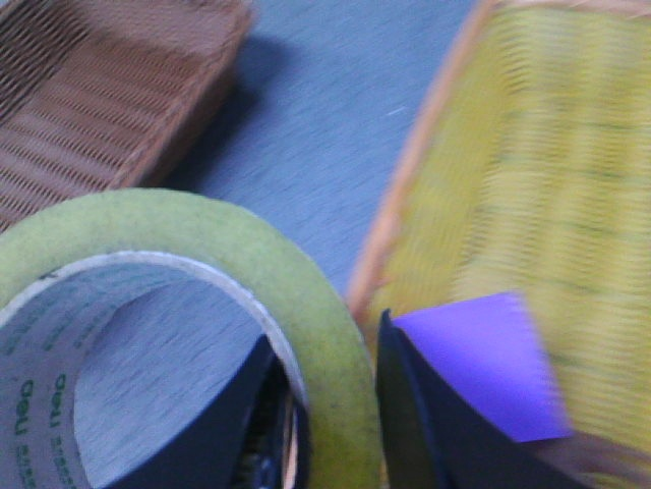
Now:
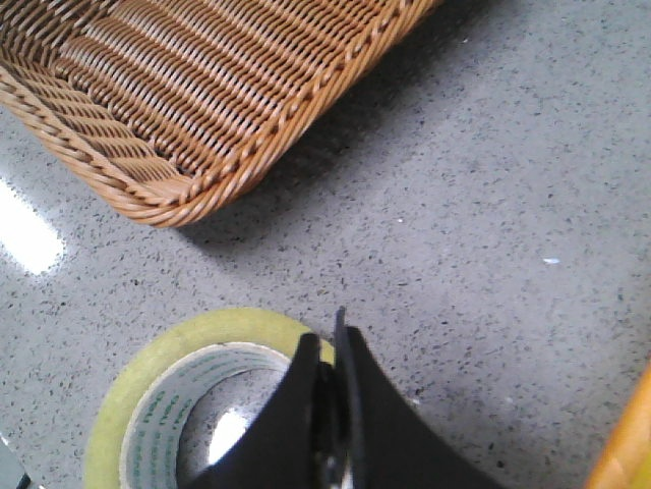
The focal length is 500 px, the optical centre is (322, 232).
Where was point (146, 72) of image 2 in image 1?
out of view
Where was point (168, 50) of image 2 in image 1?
out of view
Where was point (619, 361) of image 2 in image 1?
hidden
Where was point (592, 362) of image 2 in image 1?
hidden
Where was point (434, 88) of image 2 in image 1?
[215, 188]
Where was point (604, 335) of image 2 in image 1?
hidden
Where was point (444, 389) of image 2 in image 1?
hidden
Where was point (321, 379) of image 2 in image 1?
on the gripper
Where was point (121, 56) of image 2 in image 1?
out of view
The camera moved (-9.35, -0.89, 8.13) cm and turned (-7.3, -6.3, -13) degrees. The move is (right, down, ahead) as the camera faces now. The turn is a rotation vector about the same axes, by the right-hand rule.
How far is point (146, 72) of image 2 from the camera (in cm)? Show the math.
Same point in image 1: out of view, so can't triangulate
Depth by eye ≈ 31.9 cm
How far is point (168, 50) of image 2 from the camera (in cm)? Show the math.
Same point in image 1: out of view, so can't triangulate
Depth by eye ≈ 32.6 cm
